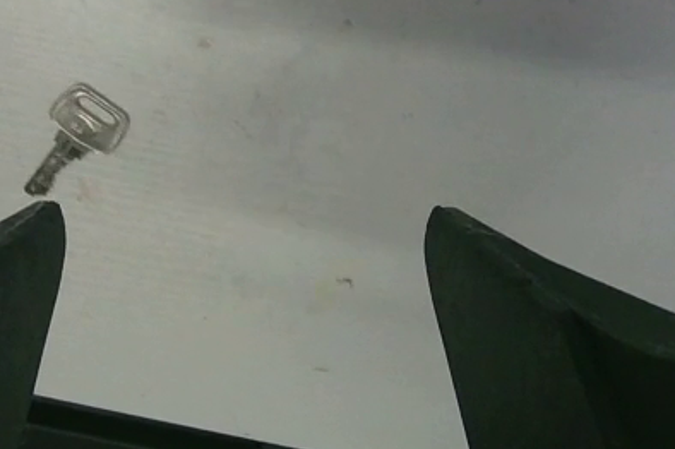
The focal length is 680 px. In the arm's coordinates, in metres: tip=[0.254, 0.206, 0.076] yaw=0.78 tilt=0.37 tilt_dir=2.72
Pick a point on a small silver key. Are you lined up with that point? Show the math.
Small silver key: at (91, 119)
Where the gripper would land: (279, 75)
Gap right in the image ≈ -0.064 m
Gap up in the image ≈ -0.021 m
Image right, in the arm's axes = (cos(yaw), sin(yaw)) = (cos(0.78), sin(0.78)) = (0.711, 0.703)
Image up, in the arm's axes = (-sin(yaw), cos(yaw)) = (-0.703, 0.711)
Move = gap right × image right + gap up × image up = -0.064 × (0.711, 0.703) + (-0.021) × (-0.703, 0.711) = (-0.031, -0.060) m
Target = tip + move = (0.254, 0.206) + (-0.031, -0.060) = (0.223, 0.146) m
Length of the move = √((-0.031)² + (-0.060)²) = 0.068 m
Lined up (within 0.02 m)? 0.068 ≥ 0.02, so no
